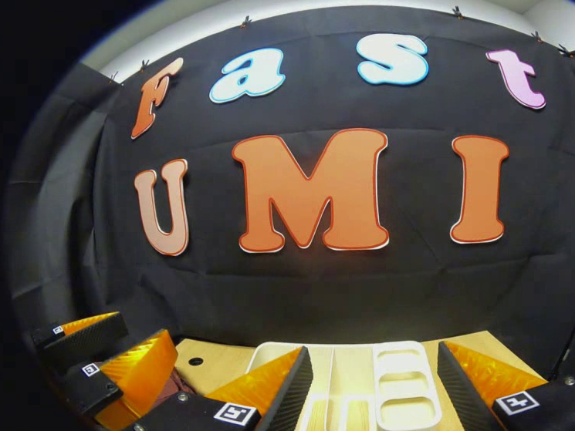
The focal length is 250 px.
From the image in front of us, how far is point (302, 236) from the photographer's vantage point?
566 millimetres

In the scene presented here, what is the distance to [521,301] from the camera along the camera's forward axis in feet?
1.400

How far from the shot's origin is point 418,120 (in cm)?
46.9

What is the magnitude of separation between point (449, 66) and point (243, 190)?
634mm

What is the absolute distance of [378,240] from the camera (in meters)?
0.516

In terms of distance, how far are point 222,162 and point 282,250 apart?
297 mm

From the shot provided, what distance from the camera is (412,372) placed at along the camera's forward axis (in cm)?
29.9

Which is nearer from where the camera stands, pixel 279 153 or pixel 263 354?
pixel 263 354

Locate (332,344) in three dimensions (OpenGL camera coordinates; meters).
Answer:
(0.108, -0.419, -0.623)

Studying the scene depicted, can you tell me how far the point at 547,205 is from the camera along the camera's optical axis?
1.242ft

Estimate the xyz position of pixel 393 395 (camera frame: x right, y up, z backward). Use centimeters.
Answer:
(14.0, -31.6, -26.4)

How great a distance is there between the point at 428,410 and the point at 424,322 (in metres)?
0.369

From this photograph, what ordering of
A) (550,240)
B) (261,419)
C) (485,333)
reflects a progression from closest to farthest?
(261,419) → (550,240) → (485,333)

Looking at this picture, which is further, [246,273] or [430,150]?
[246,273]

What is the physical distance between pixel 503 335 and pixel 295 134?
0.885 meters

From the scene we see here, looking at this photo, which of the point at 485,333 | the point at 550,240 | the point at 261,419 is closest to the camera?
the point at 261,419

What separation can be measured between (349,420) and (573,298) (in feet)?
2.676

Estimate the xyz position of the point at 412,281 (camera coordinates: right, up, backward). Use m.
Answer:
(0.293, -0.176, -0.518)

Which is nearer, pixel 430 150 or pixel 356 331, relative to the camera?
pixel 430 150

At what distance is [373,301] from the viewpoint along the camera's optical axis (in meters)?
0.558

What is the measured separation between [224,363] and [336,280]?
49.2 centimetres

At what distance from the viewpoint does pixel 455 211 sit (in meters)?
0.461

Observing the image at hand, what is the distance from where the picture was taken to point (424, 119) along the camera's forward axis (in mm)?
465
